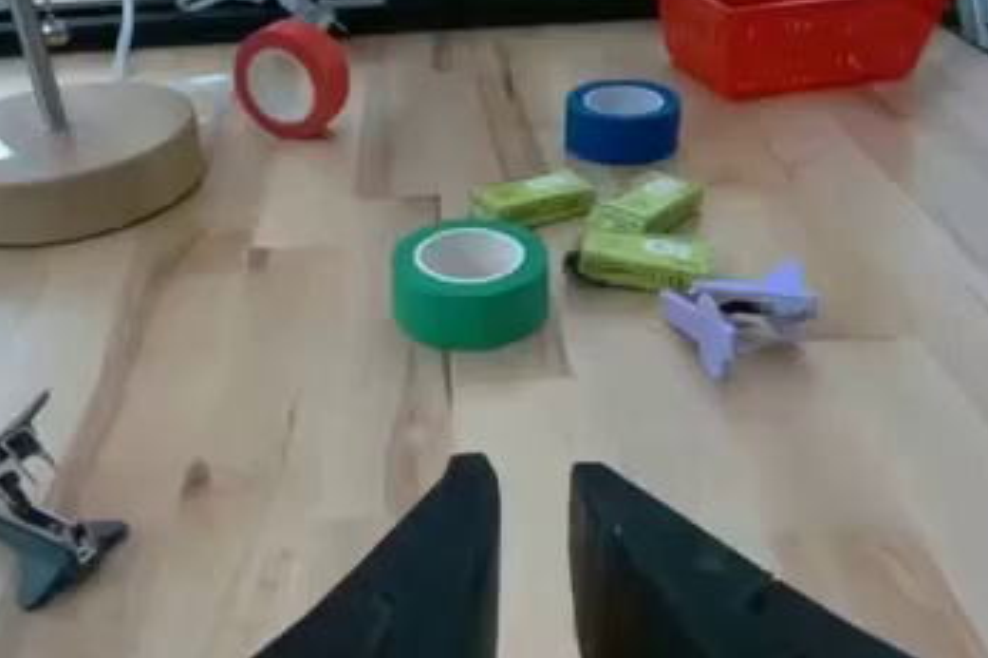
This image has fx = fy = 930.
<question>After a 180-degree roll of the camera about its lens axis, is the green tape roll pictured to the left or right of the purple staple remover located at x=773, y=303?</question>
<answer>right</answer>
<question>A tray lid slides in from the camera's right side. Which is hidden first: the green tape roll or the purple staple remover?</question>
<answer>the purple staple remover</answer>
